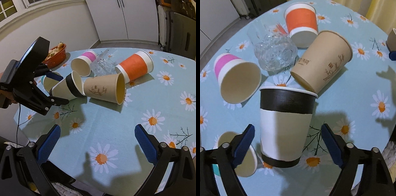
Say the depth of the tan cup near (322, 63). Measure in millimeters. Number only.
119
What depth would a depth sensor at the camera report for the orange cup near (301, 24)? Measure in millimeters. Number only.
140
Need the closer of the spot at (338, 88) and the teal cup near (249, 164) to the camera.
teal cup near (249, 164)
The spot at (296, 51) or the pink cup near (236, 78), which one's closer?
pink cup near (236, 78)
